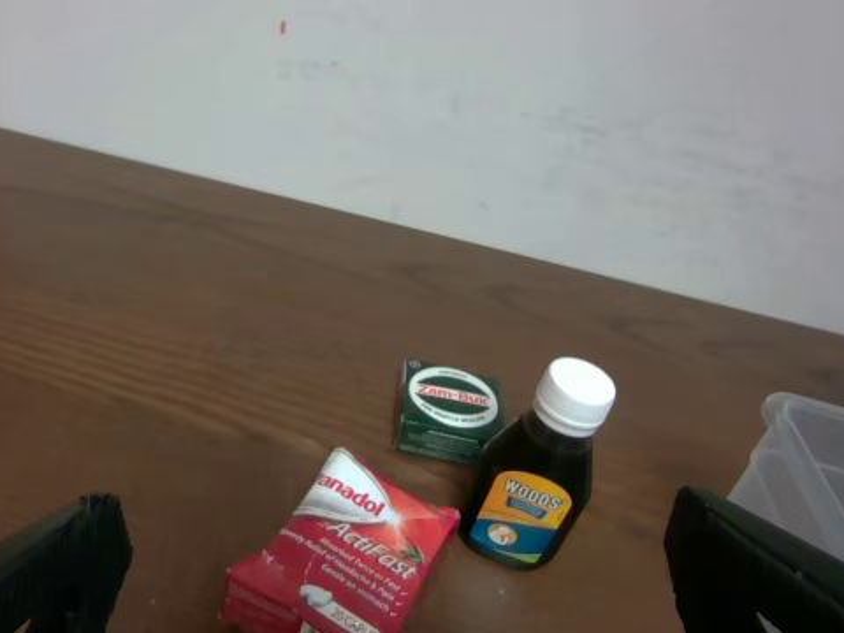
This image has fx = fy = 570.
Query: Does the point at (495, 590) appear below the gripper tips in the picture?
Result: yes
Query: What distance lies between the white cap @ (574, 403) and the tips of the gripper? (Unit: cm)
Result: 15.6 cm
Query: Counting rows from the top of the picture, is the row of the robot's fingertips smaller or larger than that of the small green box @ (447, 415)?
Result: larger
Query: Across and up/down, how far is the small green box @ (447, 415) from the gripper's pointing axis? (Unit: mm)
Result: 38 mm to the right and 126 mm down
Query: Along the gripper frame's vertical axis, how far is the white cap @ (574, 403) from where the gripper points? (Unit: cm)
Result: 6.0 cm down
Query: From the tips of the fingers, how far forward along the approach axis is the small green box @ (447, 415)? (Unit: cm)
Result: 20.5 cm
